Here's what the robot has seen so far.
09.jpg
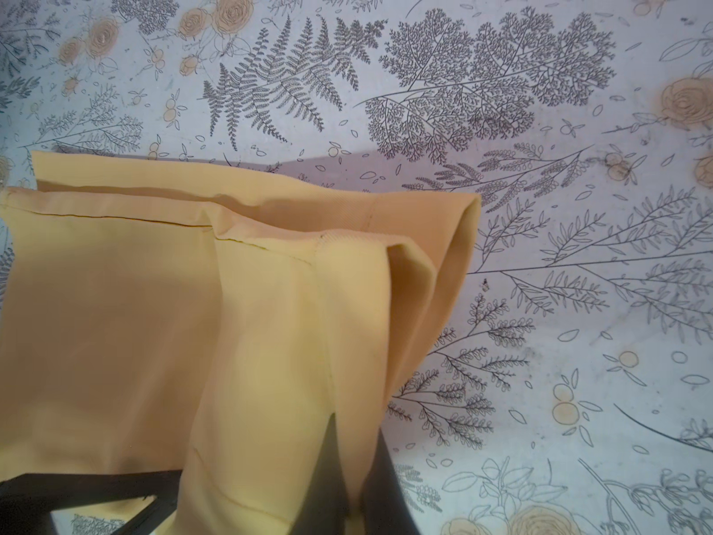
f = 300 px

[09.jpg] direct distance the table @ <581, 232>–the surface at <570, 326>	51 millimeters
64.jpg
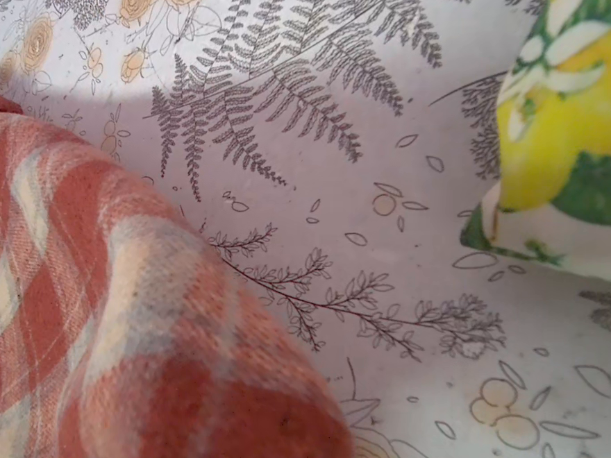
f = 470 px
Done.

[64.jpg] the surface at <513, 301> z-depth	159 millimeters
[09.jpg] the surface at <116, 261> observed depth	230 millimeters
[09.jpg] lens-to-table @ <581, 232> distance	174 millimeters
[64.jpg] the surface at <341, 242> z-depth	183 millimeters
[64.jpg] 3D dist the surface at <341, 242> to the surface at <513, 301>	53 millimeters
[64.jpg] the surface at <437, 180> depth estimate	174 millimeters
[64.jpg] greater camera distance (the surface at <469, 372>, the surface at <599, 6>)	the surface at <469, 372>
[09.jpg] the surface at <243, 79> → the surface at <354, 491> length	274 millimeters
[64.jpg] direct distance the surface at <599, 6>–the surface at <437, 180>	64 millimeters
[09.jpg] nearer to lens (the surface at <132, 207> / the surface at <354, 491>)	the surface at <354, 491>
